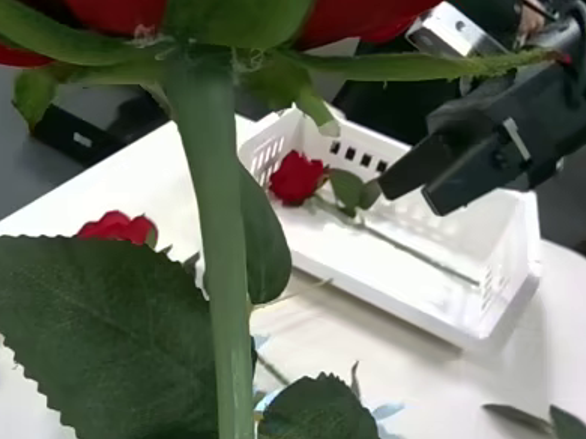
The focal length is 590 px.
> Would swinging the camera right bring the white slatted plastic bin near column 499, row 244 closer to the middle of the image?
yes
> If I tell someone standing where the camera is to look left of the red flower near column 295, row 179 to find the red rose near column 116, row 226, is that correct advice?
yes
> If the arm swaps the places of the red rose near column 116, row 226 and the red flower near column 295, row 179, which way does the red rose near column 116, row 226 travel in the image, right or left?
right
